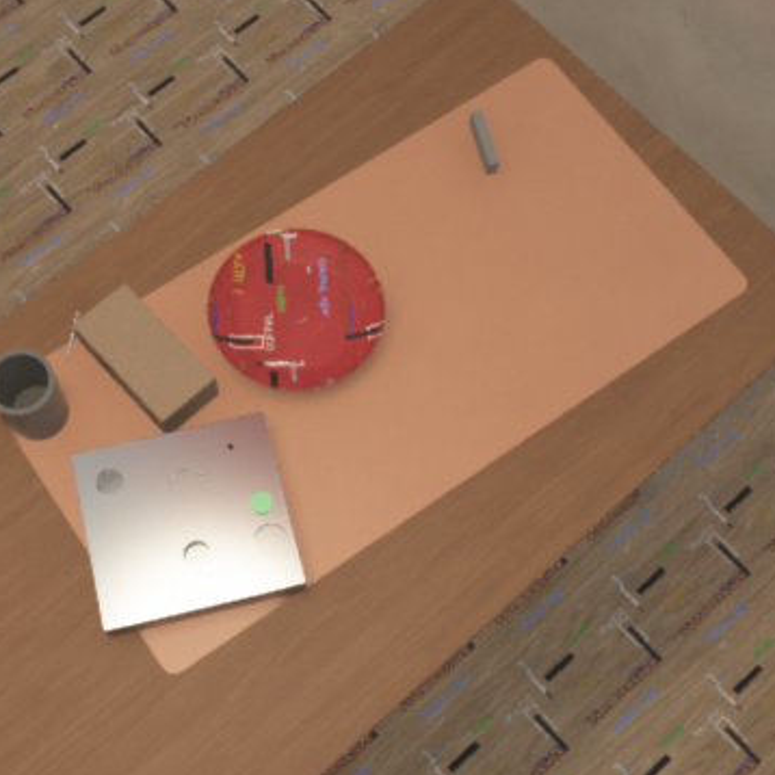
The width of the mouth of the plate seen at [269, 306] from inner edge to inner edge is 162 millimeters.
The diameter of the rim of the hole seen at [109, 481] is 24 millimeters.
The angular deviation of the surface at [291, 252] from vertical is 61°.
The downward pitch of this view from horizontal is 68°.
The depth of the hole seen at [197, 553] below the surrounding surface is 16 millimeters.
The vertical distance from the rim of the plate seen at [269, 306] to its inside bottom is 18 millimeters.
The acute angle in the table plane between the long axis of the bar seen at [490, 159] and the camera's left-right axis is 75°.
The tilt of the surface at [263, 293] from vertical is 90°.
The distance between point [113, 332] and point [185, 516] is 183 millimeters.
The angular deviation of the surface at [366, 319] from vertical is 59°.
